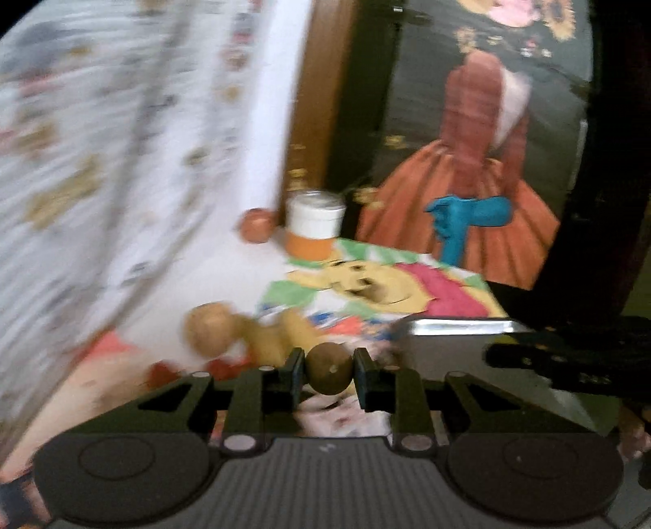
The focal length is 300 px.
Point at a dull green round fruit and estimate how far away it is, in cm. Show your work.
Location: (328, 362)
Edge pixels: (329, 342), (329, 394)
Apparent size = 394 - 342 = 52 px
Physical size ~ 2.3 cm
Depth = focal length * physical size / apparent size = 300 * 2.3 / 52 = 13.3 cm
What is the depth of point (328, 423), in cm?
22.7
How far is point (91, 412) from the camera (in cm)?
16.7
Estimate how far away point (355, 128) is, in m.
0.68
